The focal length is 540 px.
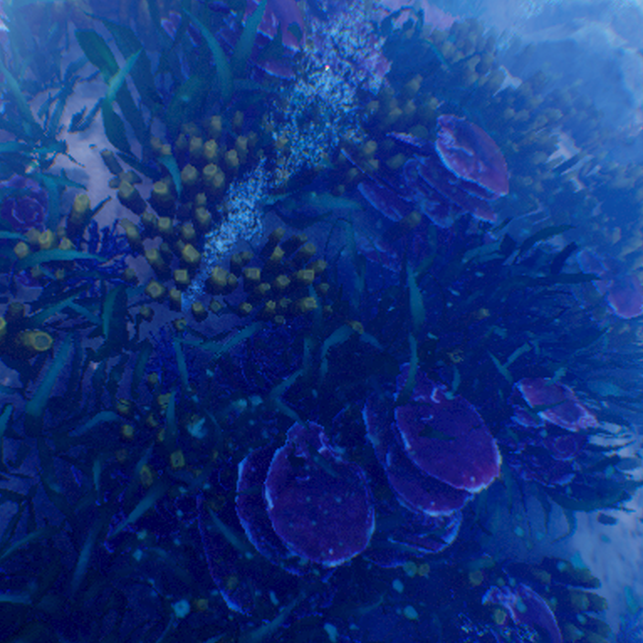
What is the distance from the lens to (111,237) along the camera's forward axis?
4.71 metres

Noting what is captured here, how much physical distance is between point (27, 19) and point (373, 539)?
20.2 feet

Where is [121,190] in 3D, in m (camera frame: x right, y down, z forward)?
(-1.80, -1.16, 4.70)

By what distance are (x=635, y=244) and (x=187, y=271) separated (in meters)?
7.26

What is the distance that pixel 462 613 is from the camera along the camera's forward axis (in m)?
5.03

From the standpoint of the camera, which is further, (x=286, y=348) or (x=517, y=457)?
(x=517, y=457)

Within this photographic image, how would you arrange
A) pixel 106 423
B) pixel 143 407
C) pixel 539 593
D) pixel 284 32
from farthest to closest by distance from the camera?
pixel 539 593, pixel 284 32, pixel 143 407, pixel 106 423

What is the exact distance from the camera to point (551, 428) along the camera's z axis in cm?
551

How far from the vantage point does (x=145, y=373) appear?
185 inches

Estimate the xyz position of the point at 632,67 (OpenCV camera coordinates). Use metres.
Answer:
(5.80, -4.77, 11.41)

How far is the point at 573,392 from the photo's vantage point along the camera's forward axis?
20.4 feet

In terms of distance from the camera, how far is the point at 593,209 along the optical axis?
9795 millimetres

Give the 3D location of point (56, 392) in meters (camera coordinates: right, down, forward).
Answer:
(-2.28, 0.61, 4.31)

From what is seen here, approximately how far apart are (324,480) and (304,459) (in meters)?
0.23

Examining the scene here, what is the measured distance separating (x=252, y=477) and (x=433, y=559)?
2.10 metres

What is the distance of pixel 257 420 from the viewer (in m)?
4.65

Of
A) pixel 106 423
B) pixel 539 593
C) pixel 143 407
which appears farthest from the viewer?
pixel 539 593

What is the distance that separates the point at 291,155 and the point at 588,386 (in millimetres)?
4143

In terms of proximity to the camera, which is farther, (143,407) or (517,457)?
(517,457)

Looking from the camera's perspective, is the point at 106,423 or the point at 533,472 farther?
the point at 533,472

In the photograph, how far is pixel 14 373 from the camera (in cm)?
421

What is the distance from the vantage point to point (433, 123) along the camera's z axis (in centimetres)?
636

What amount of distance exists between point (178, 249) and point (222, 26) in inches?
97.2
